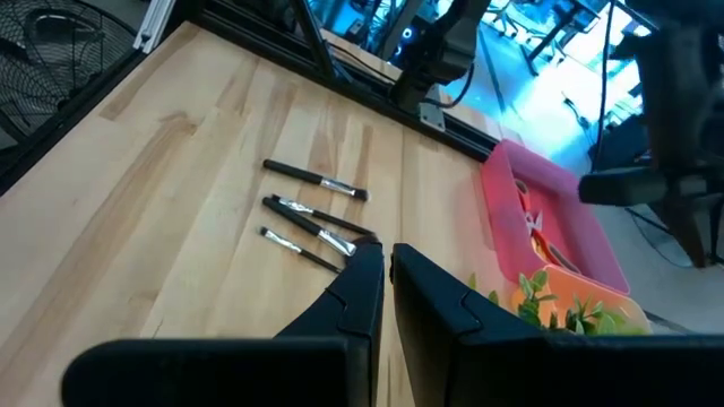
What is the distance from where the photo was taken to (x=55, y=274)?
281mm

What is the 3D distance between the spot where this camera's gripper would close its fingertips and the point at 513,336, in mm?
54

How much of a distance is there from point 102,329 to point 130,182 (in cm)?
14.1

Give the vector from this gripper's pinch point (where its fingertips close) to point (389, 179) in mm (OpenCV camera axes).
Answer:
(32, -51, 430)

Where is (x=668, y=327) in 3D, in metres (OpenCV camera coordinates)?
(1.989, 0.812, 2.361)

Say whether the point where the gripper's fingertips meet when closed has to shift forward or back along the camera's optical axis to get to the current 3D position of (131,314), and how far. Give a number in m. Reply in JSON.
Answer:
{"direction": "forward", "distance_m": 0.179}

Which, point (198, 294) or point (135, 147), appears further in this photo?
point (135, 147)

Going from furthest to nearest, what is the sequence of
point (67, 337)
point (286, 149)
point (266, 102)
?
point (266, 102) → point (286, 149) → point (67, 337)

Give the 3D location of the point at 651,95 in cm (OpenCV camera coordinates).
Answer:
(25.7, -9.4, 32.2)

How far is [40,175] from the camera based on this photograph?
31.7 centimetres

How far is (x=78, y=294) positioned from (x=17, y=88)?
37.24 inches

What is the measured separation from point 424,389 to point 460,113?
73.4cm

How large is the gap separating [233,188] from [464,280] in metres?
0.310

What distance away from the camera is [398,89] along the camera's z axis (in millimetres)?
615

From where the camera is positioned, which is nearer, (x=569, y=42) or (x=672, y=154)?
(x=672, y=154)

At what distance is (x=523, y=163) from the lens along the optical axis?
67.4cm

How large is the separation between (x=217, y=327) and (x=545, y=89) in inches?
182.62

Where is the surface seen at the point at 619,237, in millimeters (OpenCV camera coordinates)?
(2007, 281, 2835)

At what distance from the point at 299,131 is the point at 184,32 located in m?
0.221

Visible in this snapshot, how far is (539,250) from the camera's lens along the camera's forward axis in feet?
1.943

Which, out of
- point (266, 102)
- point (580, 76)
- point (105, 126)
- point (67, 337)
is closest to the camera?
point (67, 337)

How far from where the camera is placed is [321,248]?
16.13 inches

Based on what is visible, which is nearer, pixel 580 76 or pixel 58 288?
pixel 58 288

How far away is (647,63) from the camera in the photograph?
32.0cm

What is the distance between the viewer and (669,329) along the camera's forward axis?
7.699 feet

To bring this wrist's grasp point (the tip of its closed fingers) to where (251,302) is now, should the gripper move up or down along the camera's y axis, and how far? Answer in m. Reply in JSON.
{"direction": "down", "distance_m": 0.074}

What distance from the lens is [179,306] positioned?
12.10 inches
